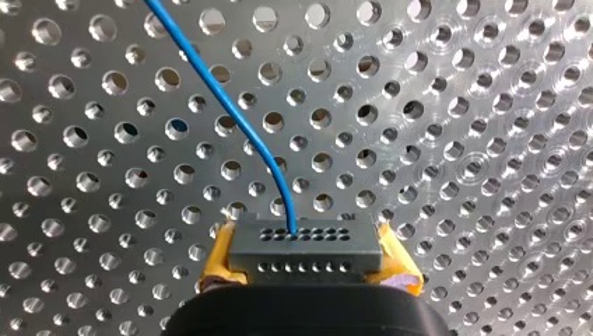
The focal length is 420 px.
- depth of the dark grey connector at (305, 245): 12cm
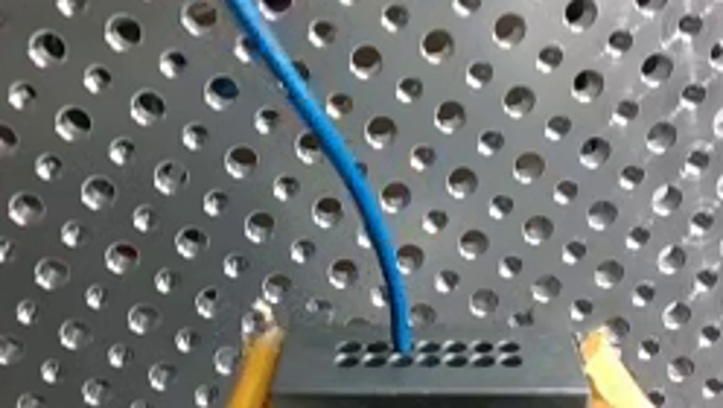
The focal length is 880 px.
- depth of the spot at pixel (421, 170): 25cm
